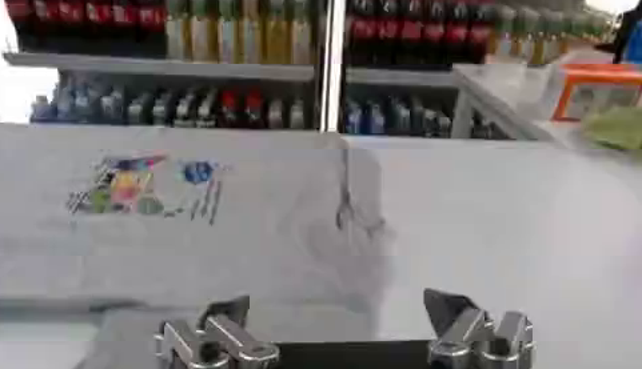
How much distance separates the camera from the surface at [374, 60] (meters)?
1.378 meters

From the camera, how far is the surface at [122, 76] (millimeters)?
1536 millimeters

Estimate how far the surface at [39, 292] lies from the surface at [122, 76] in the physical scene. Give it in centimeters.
136.8 centimeters

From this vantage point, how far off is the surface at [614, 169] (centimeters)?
61.4 centimeters

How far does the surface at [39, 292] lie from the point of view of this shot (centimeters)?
32.9 centimeters

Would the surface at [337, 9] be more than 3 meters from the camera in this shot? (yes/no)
No

